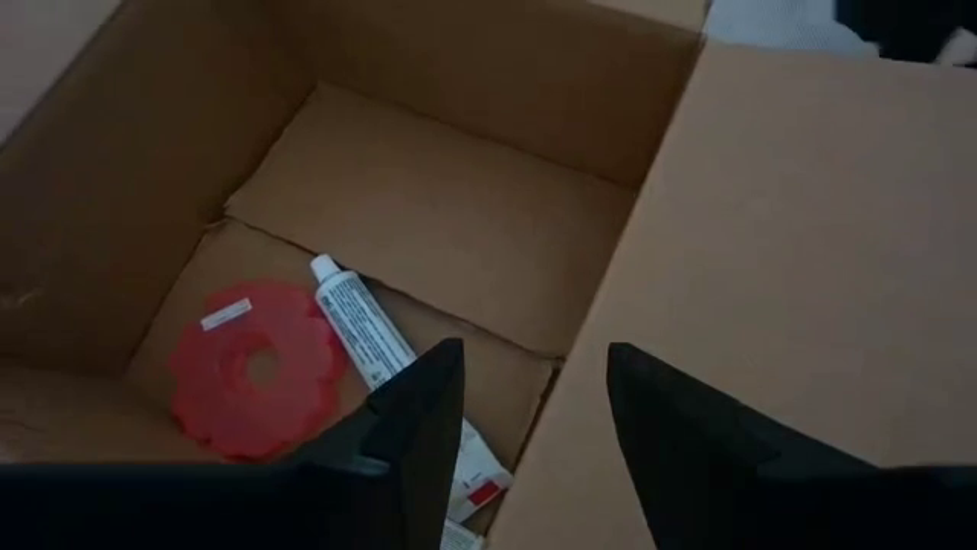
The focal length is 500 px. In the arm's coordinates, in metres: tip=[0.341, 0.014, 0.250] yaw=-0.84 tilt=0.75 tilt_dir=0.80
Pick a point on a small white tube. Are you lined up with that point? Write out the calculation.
Small white tube: at (382, 353)
Where the gripper would land if lowered vertically: (536, 415)
Error right in the picture: about -0.097 m
Error up in the picture: about 0.058 m
Picture right, in the arm's axes = (cos(yaw), sin(yaw)) = (cos(-0.84), sin(-0.84)) = (0.667, -0.745)
Picture up, in the arm's axes = (-sin(yaw), cos(yaw)) = (0.745, 0.667)
Move = error right * picture right + error up * picture up = -0.097 * (0.667, -0.745) + 0.058 * (0.745, 0.667) = (-0.021, 0.111) m
Target = tip + move = (0.341, 0.014) + (-0.021, 0.111) = (0.320, 0.125) m
Length of the move = sqrt((-0.021)^2 + 0.111^2) = 0.113 m
Lined up (within 0.02 m)? 0.113 >= 0.02, so no
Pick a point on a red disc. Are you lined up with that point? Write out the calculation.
Red disc: at (249, 419)
Where the gripper would land if lowered vertically: (536, 415)
Error right in the picture: about -0.189 m
Error up in the picture: about 0.018 m
Picture right, in the arm's axes = (cos(yaw), sin(yaw)) = (cos(-0.84), sin(-0.84)) = (0.667, -0.745)
Picture up, in the arm's axes = (-sin(yaw), cos(yaw)) = (0.745, 0.667)
Move = error right * picture right + error up * picture up = -0.189 * (0.667, -0.745) + 0.018 * (0.745, 0.667) = (-0.113, 0.153) m
Target = tip + move = (0.341, 0.014) + (-0.113, 0.153) = (0.228, 0.167) m
Length of the move = sqrt((-0.113)^2 + 0.153^2) = 0.190 m
Lined up (within 0.02 m)? 0.190 >= 0.02, so no
